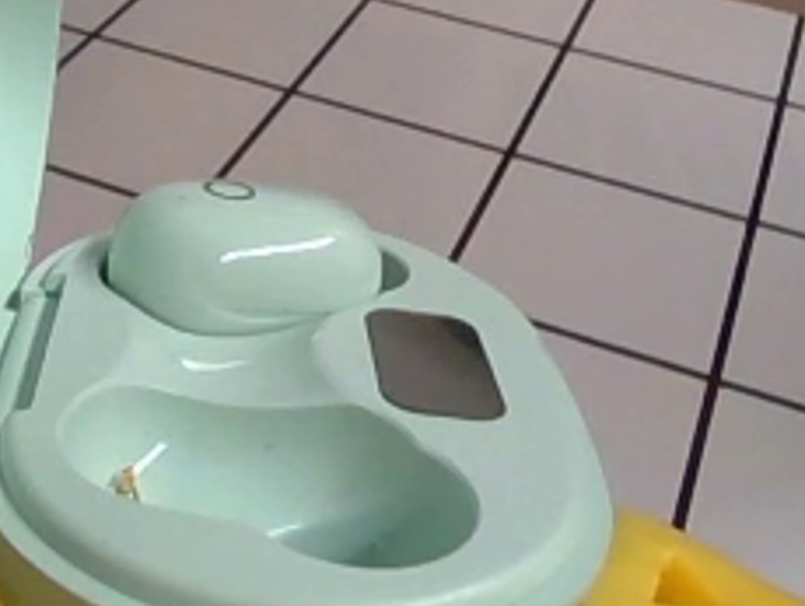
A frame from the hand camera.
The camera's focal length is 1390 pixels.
<question>Suppose the image is cut down the middle and the two halves trade places. Would the seated mint earbud located at (211, 253) then sit in the right-hand half?</question>
<answer>yes</answer>
<question>Which side of centre, right or left, is the only one the seated mint earbud located at (211, 253) is present in?</question>
<answer>left</answer>
